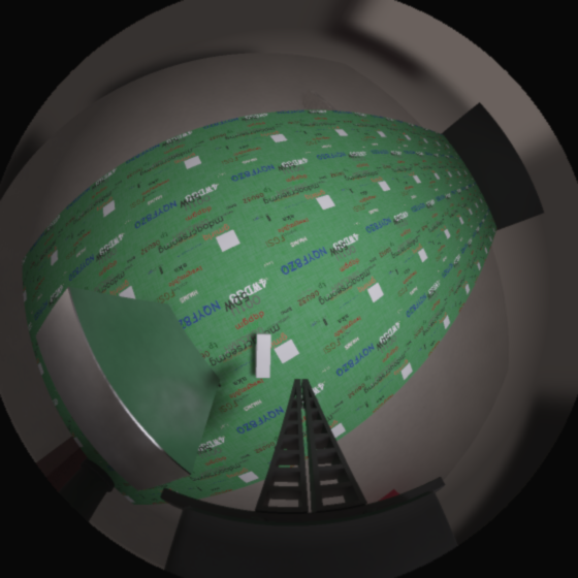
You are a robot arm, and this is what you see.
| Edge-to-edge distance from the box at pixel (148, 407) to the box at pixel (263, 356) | 4.8 cm |
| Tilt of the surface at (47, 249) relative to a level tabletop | 0° |
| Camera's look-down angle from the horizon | 75° |
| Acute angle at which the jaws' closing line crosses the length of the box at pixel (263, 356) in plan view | 89° |
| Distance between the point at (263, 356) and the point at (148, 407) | 15.8 cm |
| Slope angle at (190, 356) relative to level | 90° |
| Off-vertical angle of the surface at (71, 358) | 90° |
